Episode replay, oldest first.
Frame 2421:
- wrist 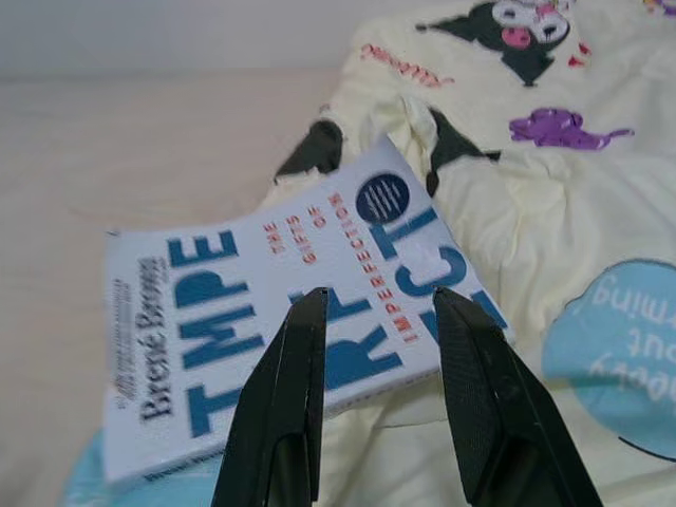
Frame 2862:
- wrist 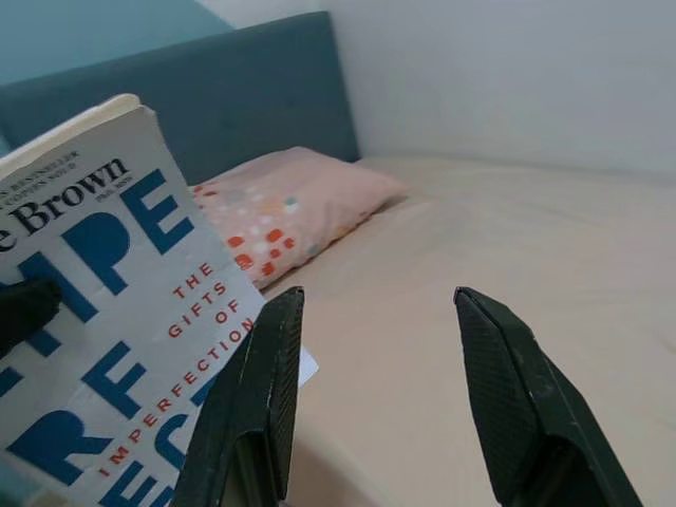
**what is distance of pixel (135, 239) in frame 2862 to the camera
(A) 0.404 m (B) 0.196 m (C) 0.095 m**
B

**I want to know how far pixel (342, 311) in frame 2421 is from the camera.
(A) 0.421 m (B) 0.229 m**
B

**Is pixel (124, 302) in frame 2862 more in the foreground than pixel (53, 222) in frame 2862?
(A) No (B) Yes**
A

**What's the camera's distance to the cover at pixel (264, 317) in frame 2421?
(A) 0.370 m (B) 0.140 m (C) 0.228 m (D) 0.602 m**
C

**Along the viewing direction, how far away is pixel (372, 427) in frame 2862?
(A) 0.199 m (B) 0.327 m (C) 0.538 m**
C

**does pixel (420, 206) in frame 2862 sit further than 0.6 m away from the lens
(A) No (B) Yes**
B

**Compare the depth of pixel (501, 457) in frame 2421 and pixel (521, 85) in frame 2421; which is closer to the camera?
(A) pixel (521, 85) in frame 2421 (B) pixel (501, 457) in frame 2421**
B

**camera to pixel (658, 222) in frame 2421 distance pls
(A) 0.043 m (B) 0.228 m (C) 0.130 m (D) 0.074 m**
B

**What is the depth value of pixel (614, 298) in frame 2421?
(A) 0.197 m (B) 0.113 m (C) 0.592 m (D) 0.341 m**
A

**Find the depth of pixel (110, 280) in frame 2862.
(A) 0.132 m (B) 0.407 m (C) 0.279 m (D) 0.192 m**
D

